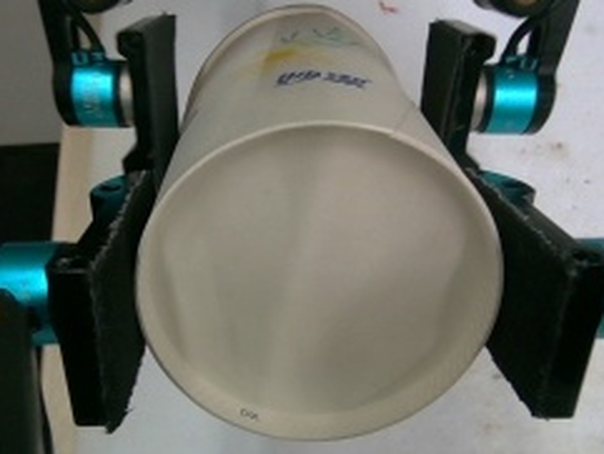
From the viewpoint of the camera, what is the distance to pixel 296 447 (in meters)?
0.186

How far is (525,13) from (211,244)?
78 millimetres

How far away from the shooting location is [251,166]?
0.237 ft

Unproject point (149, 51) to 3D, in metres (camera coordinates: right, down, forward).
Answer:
(-0.028, -0.033, 0.100)

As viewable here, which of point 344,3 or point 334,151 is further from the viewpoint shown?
point 344,3

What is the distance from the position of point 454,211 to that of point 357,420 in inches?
1.48

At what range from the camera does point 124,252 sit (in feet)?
0.264

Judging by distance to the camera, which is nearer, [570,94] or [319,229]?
[319,229]

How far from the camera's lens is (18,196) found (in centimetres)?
32.3

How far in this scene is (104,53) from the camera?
4.22 inches

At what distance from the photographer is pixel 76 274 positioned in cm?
6.9

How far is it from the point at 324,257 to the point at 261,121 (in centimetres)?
2.1

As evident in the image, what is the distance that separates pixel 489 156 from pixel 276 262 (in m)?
0.198

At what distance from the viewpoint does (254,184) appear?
0.073 m

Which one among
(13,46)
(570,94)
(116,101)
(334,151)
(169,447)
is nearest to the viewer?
(334,151)

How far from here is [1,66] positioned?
98.1cm

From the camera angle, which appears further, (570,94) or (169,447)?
(570,94)

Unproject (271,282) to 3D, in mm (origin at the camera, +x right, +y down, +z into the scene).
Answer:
(-5, 8, 79)

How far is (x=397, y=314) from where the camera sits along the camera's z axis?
83 mm

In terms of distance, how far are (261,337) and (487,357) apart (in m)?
0.149

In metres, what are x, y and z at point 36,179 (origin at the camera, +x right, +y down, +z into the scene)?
(-0.169, -0.030, 0.335)

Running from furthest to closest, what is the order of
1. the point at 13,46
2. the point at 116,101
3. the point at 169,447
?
1. the point at 13,46
2. the point at 169,447
3. the point at 116,101

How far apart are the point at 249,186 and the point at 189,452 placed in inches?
5.48
